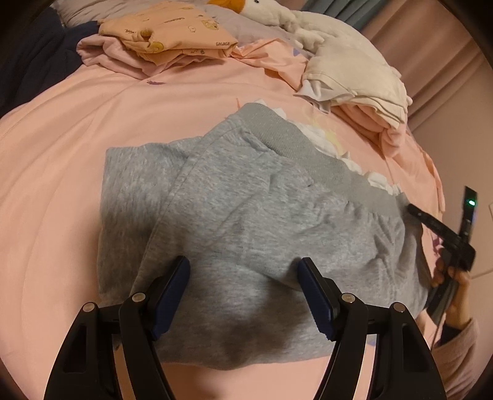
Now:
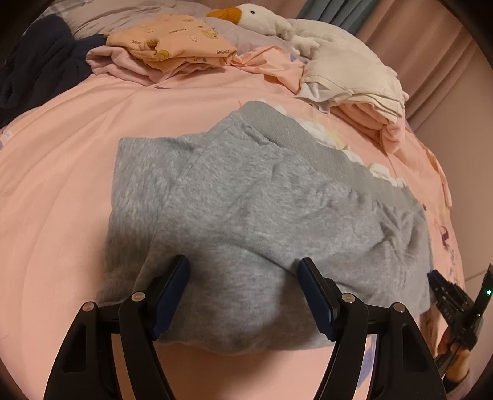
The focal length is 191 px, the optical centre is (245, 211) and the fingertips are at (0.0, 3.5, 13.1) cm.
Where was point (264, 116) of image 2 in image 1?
[263, 119]
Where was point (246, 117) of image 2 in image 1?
[244, 121]
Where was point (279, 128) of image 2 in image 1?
[279, 134]
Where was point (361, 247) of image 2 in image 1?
[355, 264]
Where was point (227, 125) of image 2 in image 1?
[223, 131]
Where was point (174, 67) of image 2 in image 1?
[169, 59]
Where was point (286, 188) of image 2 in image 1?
[283, 202]
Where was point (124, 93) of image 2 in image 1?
[114, 88]
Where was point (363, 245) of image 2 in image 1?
[357, 262]
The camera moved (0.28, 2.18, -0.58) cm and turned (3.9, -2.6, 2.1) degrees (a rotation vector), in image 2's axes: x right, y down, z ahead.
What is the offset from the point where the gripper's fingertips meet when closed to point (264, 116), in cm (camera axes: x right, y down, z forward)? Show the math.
Match in image 1: (263, 119)
Lens distortion: too large to triangulate
Estimated depth ≈ 18.0 cm
Right of the camera ≈ 1.9 cm
Down from the camera ≈ -9.9 cm
Offset = (right, down, depth) − fingertips = (1.9, -9.9, 18.0) − (0.0, 3.5, 13.1) = (1.9, -13.4, 4.9) cm
Between the fingers? no
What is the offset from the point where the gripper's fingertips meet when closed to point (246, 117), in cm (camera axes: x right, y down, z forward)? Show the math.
Match in image 1: (244, 121)
Lens distortion: too large to triangulate
Estimated depth ≈ 17.1 cm
Right of the camera ≈ 0.0 cm
Down from the camera ≈ -9.2 cm
Offset = (right, down, depth) − fingertips = (0.0, -9.2, 17.1) − (0.0, 3.5, 13.1) = (0.0, -12.7, 4.0) cm
Between the fingers? no
